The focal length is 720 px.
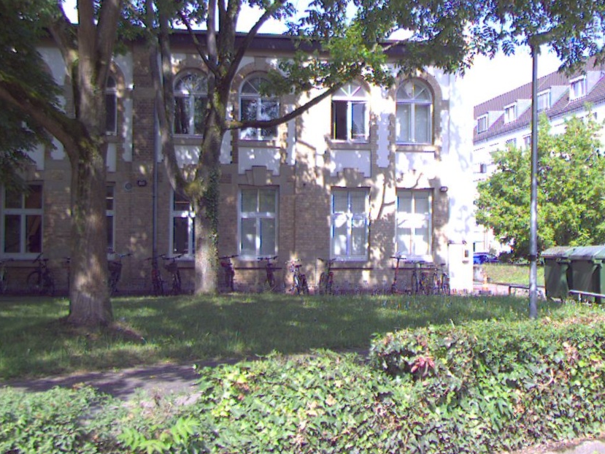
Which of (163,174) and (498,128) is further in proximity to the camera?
(498,128)

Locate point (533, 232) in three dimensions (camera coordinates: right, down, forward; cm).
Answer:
(1222, 26, 3785)

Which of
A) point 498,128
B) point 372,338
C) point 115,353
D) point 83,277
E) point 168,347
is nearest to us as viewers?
point 115,353

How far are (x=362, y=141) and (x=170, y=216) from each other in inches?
256

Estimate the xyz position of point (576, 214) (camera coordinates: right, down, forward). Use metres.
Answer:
(14.05, -0.62, 36.46)

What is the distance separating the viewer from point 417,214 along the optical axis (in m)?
24.1

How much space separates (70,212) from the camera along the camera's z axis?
22.0 metres

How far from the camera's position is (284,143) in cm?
2290

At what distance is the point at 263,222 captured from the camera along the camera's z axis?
923 inches

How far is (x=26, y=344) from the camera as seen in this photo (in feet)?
26.9

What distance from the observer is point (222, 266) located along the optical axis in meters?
16.7

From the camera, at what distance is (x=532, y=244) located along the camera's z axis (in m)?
38.8

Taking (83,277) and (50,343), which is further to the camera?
(83,277)

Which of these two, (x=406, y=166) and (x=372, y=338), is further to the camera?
(x=406, y=166)

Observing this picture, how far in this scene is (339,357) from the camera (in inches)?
306

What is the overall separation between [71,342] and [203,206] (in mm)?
14423

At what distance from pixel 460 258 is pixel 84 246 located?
11.9m

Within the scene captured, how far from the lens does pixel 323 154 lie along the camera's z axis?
2290 centimetres

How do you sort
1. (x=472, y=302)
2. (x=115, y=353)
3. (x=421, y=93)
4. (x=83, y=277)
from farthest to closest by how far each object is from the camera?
(x=421, y=93) > (x=83, y=277) > (x=472, y=302) > (x=115, y=353)

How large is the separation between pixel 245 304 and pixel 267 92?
11.1 meters

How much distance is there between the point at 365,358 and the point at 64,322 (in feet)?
13.8

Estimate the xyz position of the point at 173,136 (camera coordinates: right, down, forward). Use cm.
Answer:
(-400, -267, 2236)

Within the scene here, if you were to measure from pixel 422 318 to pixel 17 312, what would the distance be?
6.48 meters
